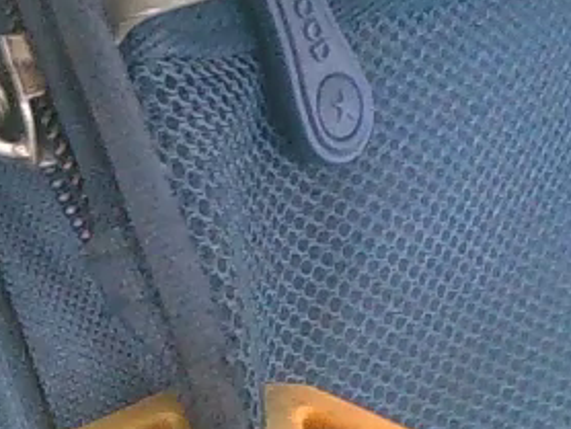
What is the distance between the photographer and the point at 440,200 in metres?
0.11

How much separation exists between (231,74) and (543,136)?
5.3cm

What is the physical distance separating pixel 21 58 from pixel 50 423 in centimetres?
4.2

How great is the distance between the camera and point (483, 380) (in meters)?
0.12

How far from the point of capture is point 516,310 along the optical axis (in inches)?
4.74

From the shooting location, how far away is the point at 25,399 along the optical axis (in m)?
0.09

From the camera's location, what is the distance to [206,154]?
0.295 ft

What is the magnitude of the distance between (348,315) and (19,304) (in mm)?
42

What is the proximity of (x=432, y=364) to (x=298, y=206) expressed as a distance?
1.18 inches

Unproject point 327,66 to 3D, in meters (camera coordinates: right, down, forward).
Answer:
(0.005, -0.019, 0.100)

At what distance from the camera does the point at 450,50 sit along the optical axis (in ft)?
0.38

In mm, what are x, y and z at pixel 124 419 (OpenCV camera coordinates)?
(-17, 21, 84)

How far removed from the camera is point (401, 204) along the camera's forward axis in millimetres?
111

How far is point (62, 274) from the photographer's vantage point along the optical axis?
0.309 feet

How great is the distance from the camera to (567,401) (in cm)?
12.4

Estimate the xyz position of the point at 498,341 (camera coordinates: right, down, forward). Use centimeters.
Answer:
(3.0, 1.8, 11.9)
